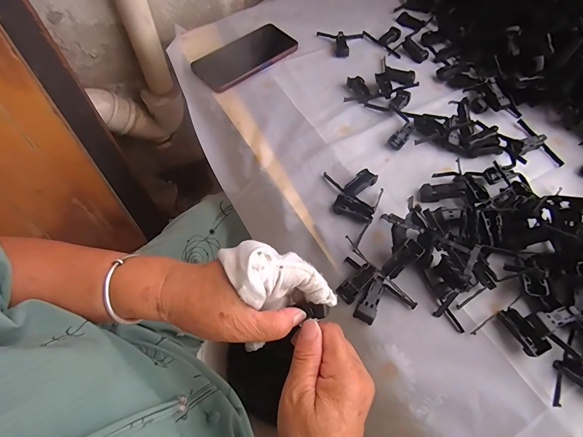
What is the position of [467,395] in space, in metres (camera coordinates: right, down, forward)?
(0.160, 0.162, 0.301)

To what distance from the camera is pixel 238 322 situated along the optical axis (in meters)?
0.243

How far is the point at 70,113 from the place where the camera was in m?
0.590

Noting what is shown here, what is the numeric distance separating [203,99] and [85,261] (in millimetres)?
301

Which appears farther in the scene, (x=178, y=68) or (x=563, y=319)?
(x=178, y=68)

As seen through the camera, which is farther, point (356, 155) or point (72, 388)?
point (356, 155)

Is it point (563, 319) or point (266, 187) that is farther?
point (266, 187)

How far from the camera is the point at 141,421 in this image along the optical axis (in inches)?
8.73

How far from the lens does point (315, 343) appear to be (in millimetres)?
250

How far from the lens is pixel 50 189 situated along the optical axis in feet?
2.105

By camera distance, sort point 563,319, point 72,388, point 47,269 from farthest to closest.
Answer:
point 563,319
point 47,269
point 72,388

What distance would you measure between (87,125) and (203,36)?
27.7 centimetres

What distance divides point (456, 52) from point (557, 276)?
0.389 m

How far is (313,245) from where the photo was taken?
0.384 meters

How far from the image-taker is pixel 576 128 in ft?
1.540

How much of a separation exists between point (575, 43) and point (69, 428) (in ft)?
2.133

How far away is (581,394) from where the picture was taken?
0.988 feet

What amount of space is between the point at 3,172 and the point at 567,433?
85.3 cm

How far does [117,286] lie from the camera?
258mm

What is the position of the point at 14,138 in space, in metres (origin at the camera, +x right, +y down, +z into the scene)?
(-0.468, -0.136, 0.558)

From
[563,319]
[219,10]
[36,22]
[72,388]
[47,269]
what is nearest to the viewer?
[72,388]

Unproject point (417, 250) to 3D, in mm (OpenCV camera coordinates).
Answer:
(126, 32, 331)

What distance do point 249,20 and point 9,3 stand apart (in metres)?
0.349
